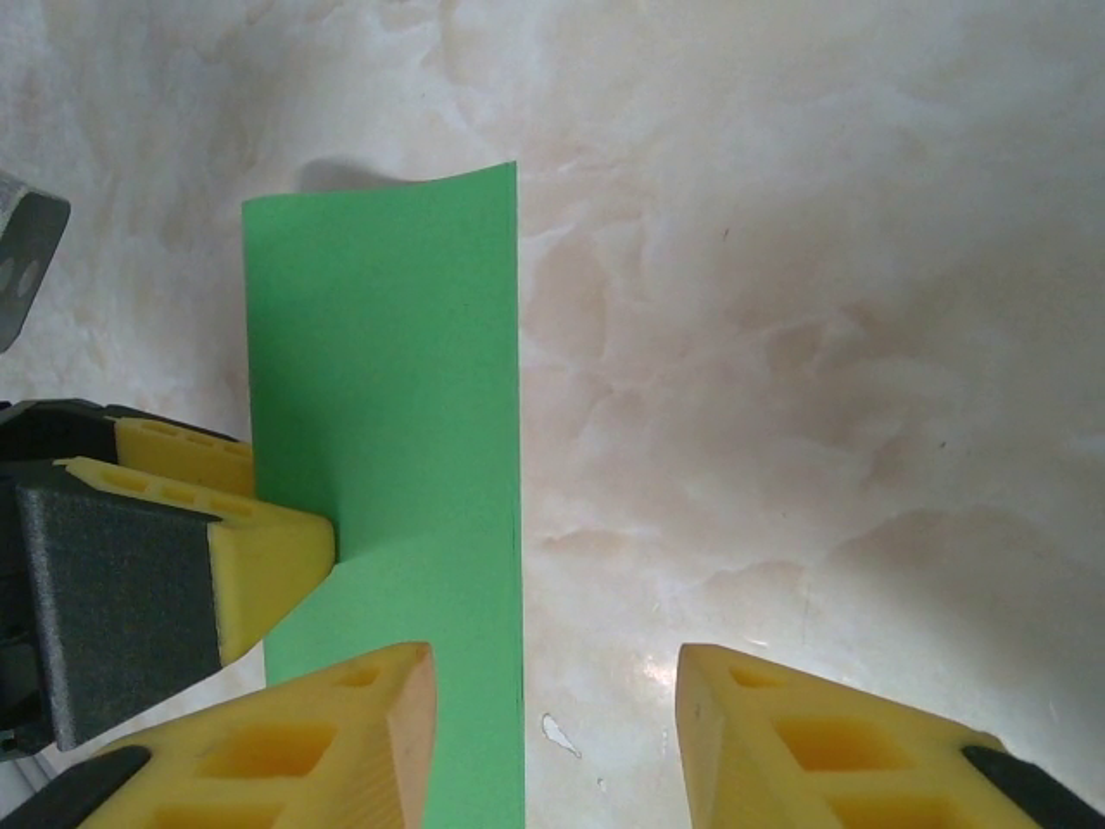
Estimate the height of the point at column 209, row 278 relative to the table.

0.0 cm.

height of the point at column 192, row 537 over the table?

5.4 cm.

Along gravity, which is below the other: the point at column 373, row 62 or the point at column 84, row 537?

The point at column 373, row 62.

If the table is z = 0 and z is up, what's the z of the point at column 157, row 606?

6.0 cm.

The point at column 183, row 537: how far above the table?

5.5 cm.

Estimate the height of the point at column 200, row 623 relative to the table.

5.2 cm.

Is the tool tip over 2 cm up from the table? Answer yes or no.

Yes.

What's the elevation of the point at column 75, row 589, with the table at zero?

7.4 cm.

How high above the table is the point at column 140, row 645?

6.3 cm.

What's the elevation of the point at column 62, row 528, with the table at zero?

7.5 cm.

